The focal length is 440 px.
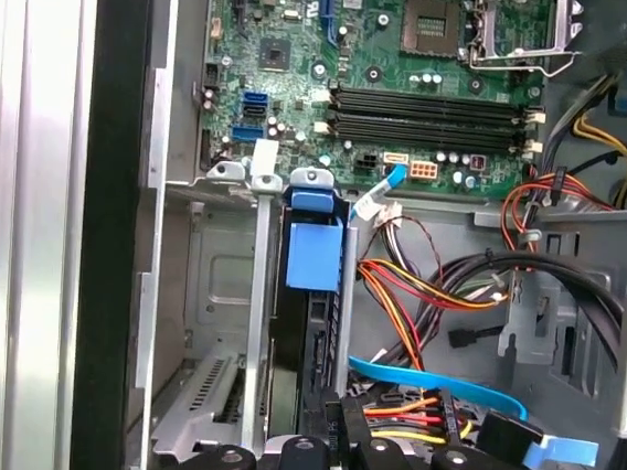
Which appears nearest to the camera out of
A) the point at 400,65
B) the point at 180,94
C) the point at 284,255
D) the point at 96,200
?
the point at 96,200

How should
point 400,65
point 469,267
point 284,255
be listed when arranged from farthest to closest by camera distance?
point 400,65
point 469,267
point 284,255

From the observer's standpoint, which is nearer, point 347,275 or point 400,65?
point 347,275

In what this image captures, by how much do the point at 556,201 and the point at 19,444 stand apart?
43.5 cm

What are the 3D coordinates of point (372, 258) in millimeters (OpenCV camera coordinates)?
(44, 18, 328)

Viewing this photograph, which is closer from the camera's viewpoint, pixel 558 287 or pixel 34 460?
pixel 558 287

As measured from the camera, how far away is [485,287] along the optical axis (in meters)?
0.319

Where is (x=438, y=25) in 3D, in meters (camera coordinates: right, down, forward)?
(0.091, -0.152, 0.321)

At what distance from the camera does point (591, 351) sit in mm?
311

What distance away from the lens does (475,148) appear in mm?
320

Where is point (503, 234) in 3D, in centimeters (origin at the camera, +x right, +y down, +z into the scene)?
(13.6, 0.0, 31.3)

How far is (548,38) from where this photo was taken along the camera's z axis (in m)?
0.316

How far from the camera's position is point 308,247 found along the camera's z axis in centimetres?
17.8

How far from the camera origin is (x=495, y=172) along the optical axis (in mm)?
326

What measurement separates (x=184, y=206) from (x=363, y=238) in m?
0.132

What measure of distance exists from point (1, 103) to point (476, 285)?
37.8 cm

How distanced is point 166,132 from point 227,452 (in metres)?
0.116

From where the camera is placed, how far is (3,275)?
1.071 feet

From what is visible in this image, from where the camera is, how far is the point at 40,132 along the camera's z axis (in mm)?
326

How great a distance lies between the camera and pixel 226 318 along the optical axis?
1.090 feet

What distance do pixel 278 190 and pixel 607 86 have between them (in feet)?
0.911

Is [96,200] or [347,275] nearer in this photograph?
[96,200]
